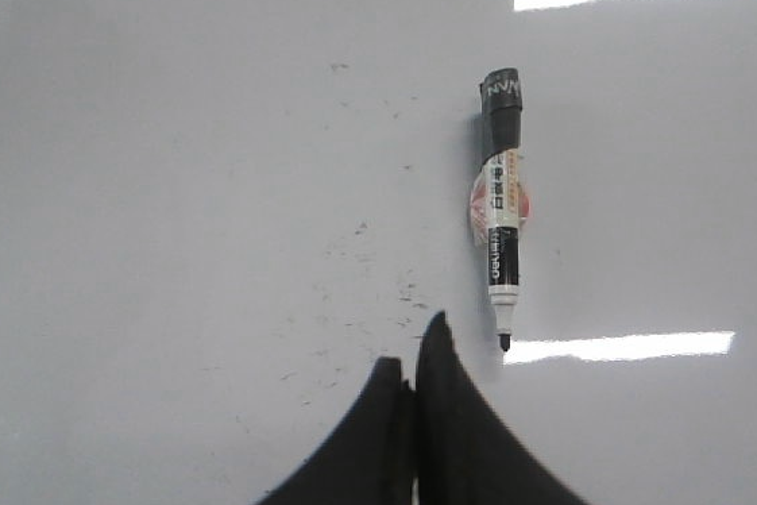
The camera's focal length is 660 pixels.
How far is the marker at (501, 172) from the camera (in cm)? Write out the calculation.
Real span ≈ 13.5 cm
Endpoints: (500, 69), (505, 350)
Span in pixels = √((505 - 500)² + (350 - 69)²) = 281 px
Depth = focal length × real span / span in pixels = 660 × 13.5 / 281 = 31.7 cm
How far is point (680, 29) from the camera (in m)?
0.353
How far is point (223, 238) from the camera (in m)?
0.343
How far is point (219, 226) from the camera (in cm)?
34.5
